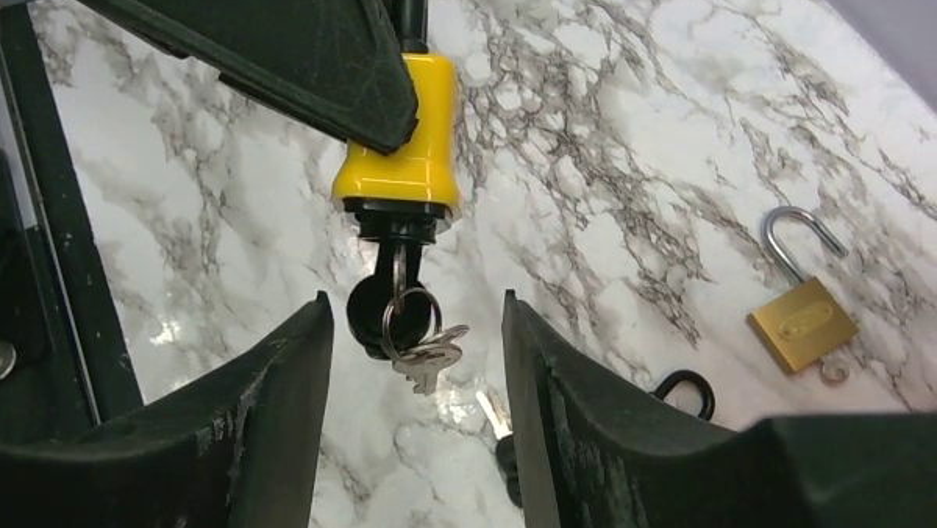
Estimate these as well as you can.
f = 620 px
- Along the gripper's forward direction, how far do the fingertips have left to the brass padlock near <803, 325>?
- About 0.154 meters along the axis.
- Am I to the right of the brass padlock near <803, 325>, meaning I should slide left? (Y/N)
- N
